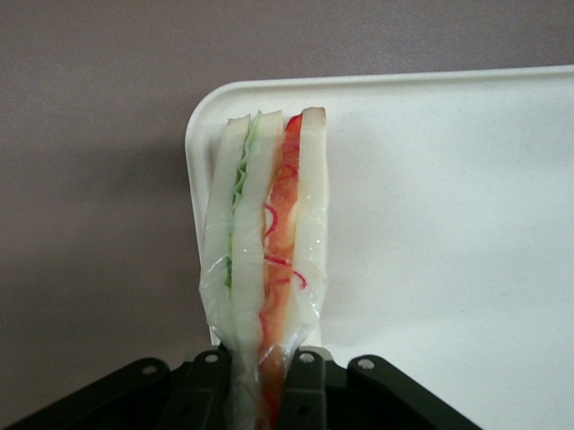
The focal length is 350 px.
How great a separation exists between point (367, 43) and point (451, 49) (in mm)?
44

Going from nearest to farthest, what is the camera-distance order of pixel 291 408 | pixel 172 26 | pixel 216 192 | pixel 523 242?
pixel 291 408, pixel 216 192, pixel 172 26, pixel 523 242

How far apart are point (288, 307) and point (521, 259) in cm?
16.3

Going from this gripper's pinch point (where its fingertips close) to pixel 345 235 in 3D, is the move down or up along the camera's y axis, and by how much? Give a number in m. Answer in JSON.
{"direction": "up", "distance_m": 0.043}

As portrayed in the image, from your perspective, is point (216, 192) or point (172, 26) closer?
point (216, 192)

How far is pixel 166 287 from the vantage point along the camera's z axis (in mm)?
228

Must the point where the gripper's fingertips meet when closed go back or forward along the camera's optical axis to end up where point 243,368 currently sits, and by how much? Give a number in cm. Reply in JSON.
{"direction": "back", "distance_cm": 4.1}

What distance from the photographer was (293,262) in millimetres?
136

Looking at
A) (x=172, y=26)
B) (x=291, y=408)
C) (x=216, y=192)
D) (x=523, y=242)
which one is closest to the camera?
(x=291, y=408)

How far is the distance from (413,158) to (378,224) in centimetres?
4.3

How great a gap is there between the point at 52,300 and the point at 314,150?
20.7 centimetres

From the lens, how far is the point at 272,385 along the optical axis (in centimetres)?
11.8

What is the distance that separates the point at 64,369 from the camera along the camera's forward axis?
25.1cm

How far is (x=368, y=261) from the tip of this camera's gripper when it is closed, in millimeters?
83

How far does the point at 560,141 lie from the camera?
190 mm

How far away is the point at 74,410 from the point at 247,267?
2.70 inches

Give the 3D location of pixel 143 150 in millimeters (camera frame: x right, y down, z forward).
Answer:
(-85, -41, 202)

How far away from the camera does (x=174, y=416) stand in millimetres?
84

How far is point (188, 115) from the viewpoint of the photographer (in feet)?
0.641

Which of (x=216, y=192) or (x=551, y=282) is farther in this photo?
(x=551, y=282)

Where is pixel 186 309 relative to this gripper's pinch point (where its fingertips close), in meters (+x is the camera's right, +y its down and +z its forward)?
(-0.056, 0.008, 0.068)

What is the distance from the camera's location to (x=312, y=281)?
13.5cm

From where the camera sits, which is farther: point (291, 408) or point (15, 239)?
point (15, 239)

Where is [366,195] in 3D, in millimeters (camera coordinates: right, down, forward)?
(45, -14, 202)

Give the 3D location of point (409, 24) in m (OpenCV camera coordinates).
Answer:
(0.062, -0.100, 0.178)

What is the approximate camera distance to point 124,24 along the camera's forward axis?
0.184m

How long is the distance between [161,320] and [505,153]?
0.774ft
